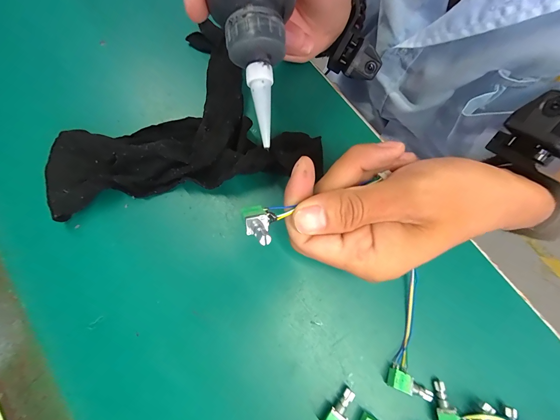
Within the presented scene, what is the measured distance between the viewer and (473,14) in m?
0.191

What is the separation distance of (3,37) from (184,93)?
40.0 cm

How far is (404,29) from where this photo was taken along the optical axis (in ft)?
0.824

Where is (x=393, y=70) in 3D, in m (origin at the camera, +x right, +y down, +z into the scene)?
(0.117, -0.143, 0.279)

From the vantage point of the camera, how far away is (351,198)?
0.146m

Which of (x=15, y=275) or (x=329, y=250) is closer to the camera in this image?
(x=329, y=250)

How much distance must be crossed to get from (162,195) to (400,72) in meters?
0.259

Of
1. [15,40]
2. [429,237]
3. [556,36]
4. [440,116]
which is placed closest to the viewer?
[429,237]

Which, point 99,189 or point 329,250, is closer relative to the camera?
point 329,250

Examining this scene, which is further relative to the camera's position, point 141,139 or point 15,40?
point 15,40

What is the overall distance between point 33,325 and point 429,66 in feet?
1.255

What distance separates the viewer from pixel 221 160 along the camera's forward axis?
213 mm

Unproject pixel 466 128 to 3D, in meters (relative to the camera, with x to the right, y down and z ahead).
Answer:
(0.159, -0.069, 0.232)

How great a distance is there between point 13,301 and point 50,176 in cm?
9.5

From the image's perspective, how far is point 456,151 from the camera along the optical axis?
270 millimetres

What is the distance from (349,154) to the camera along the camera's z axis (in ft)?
0.518

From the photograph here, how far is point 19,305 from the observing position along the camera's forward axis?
20.0 cm

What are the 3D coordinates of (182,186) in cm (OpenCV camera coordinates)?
(-8.0, -1.9, 22.5)

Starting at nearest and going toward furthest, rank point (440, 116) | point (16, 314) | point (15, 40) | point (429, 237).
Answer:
point (429, 237)
point (16, 314)
point (440, 116)
point (15, 40)

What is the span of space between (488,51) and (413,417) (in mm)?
274

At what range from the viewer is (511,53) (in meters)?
0.198

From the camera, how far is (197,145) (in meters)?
0.205

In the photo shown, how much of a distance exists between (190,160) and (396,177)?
142 mm
